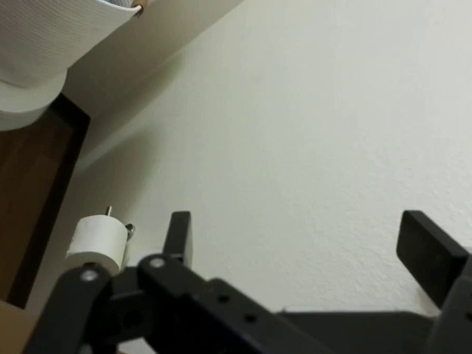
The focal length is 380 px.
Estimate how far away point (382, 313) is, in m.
0.10
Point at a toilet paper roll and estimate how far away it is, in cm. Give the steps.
Pixel: (97, 246)
Endpoints: (71, 240), (125, 247)
Size in pixels = sqrt((125 - 71)**2 + (247 - 240)**2) = 54 px
Real size ~ 11.6 cm
Distance = focal length * real size / size in pixels = 380 * 11.6 / 54 = 81.6 cm
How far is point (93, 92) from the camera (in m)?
1.64
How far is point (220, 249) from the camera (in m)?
0.75
